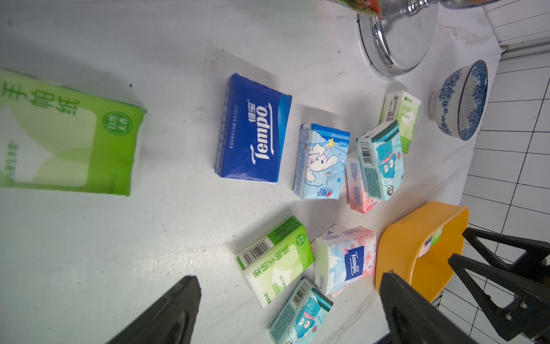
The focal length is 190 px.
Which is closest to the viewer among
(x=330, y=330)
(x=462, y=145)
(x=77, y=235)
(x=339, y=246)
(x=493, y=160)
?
(x=77, y=235)

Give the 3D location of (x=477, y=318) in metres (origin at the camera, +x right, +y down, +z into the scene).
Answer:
(0.581, 0.411, 0.577)

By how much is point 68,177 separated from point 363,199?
263 millimetres

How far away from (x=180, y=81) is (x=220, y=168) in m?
0.066

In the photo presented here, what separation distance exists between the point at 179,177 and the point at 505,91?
83.9 centimetres

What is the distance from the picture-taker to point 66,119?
97 millimetres

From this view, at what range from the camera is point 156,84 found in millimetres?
136

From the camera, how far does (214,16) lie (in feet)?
0.482

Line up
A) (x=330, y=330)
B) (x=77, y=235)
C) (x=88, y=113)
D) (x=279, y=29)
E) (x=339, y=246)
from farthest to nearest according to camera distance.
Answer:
1. (x=330, y=330)
2. (x=339, y=246)
3. (x=279, y=29)
4. (x=77, y=235)
5. (x=88, y=113)

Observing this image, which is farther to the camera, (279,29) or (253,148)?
(279,29)

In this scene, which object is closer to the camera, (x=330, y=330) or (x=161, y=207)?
(x=161, y=207)

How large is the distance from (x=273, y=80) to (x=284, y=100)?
33 millimetres

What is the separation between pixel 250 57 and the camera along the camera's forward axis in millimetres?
167

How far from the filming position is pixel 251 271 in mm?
177

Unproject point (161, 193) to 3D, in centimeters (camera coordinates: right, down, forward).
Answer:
(-9.6, 1.5, 15.0)

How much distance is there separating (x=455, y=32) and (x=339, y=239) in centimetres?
42.6

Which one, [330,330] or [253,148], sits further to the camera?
[330,330]

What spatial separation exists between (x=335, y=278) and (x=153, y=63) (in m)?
0.237

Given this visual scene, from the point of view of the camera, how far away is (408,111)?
0.264 meters

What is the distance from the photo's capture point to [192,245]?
0.171 m

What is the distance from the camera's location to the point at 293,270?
203 millimetres

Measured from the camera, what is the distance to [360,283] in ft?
1.125

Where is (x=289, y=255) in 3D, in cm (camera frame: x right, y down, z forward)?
(0.6, 7.9, 19.7)
